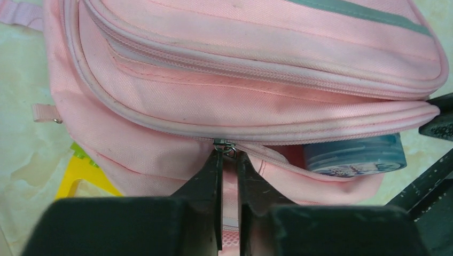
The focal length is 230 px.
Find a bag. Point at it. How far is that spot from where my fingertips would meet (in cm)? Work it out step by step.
Where the fingertips would meet: pixel (230, 158), depth ≈ 14.9 cm
Bag: pixel (269, 74), depth ≈ 11.1 cm
Forward = object depth - fingertip depth = 11.1 - 14.9 = -3.8 cm
Right of the fingertips ≈ 1.9 cm
Down from the fingertips ≈ -4.5 cm
Straight-line distance = √(forward² + right² + down²) = √((-3.8)² + 1.9² + (-4.5)²) = 6.2 cm
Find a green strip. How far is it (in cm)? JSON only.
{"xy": [403, 23], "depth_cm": 14.3}
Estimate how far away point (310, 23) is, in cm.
12.9
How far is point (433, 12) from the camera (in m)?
0.384
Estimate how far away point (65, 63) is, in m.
0.129
